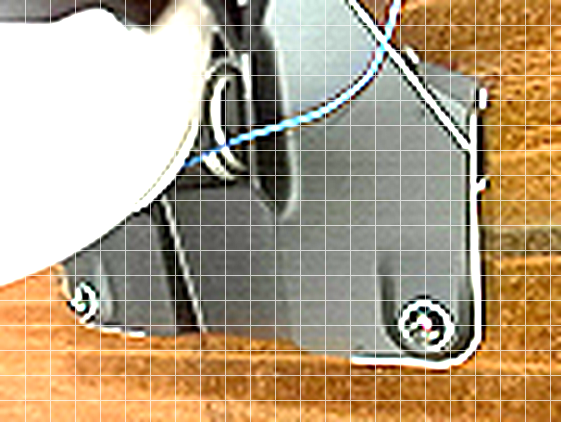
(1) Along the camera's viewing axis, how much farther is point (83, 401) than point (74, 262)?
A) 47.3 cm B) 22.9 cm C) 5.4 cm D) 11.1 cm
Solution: A) 47.3 cm
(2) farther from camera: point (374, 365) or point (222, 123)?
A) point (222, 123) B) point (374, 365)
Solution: B) point (374, 365)
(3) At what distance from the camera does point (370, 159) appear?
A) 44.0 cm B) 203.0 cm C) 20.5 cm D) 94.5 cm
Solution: A) 44.0 cm
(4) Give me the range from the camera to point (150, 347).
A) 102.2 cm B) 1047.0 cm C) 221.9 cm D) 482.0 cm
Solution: A) 102.2 cm
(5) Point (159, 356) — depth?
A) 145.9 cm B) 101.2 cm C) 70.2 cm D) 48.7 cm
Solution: B) 101.2 cm
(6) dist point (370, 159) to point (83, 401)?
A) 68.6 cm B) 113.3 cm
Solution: B) 113.3 cm
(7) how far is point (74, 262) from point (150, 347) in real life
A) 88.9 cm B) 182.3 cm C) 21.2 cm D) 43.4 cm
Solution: D) 43.4 cm
